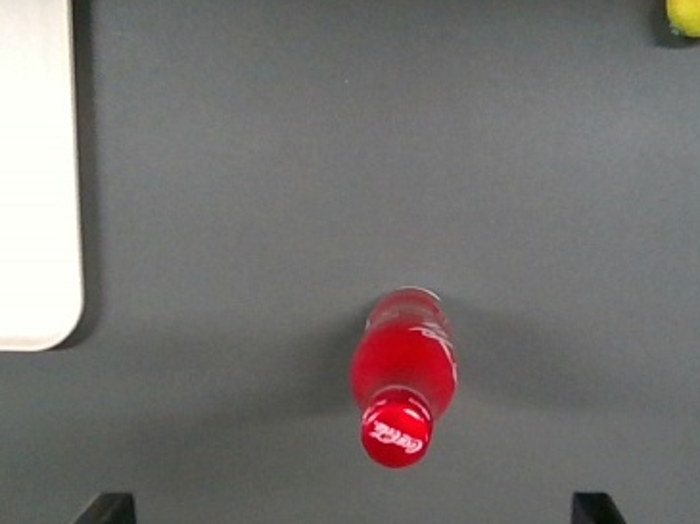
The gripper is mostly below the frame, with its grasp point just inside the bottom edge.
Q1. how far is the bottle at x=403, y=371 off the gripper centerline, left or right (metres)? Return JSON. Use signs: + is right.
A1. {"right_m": 0.013}

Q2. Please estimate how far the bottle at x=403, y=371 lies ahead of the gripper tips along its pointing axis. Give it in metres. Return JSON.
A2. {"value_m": 0.163}

